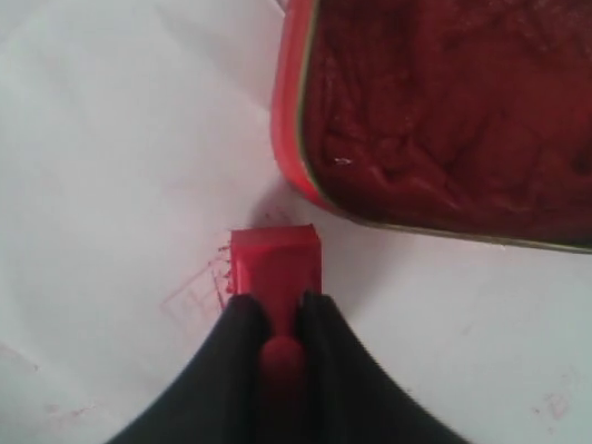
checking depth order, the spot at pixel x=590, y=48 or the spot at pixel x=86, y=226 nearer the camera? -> The spot at pixel x=86, y=226
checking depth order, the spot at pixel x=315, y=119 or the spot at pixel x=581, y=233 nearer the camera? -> The spot at pixel x=315, y=119
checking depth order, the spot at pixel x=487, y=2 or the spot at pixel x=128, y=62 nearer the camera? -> The spot at pixel x=128, y=62
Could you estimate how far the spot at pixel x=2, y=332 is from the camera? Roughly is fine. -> Approximately 13 centimeters
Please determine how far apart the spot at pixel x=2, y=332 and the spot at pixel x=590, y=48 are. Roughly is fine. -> Approximately 18 centimeters
